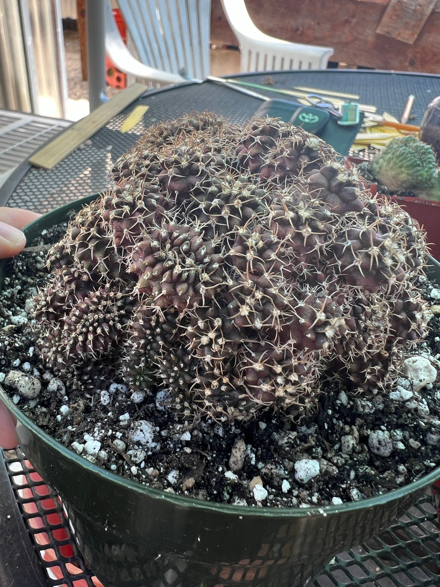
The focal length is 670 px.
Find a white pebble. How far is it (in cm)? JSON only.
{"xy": [23, 384], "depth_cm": 29.0}
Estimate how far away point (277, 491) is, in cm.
27.2
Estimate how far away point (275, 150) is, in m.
0.278
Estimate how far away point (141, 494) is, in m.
0.248
